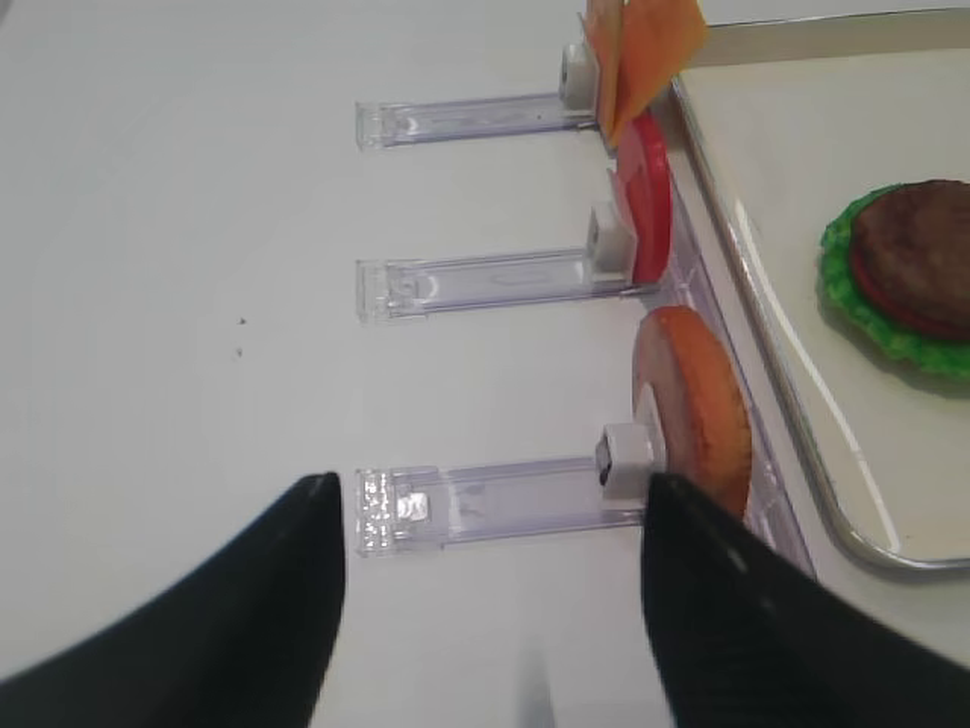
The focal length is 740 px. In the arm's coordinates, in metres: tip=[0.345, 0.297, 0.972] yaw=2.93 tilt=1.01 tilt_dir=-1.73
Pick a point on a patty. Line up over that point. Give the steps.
Patty: at (911, 235)
Spot straight below the gripper: (528, 717)
Offset right in the picture ≈ 0.192 m
Offset up in the picture ≈ 0.197 m
Picture right, in the arm's axes = (cos(yaw), sin(yaw)) = (cos(2.93), sin(2.93)) = (-0.978, 0.210)
Picture up, in the arm's axes = (-sin(yaw), cos(yaw)) = (-0.210, -0.978)
Move = offset right × picture right + offset up × picture up = 0.192 × (-0.978, 0.210) + 0.197 × (-0.210, -0.978) = (-0.229, -0.152) m
Goal = tip + move = (0.345, 0.297) + (-0.229, -0.152) = (0.116, 0.145) m
Length of the move = √((-0.229)² + (-0.152)²) = 0.275 m
Lined up already (within 0.02 m)? 0.275 ≥ 0.02, so no
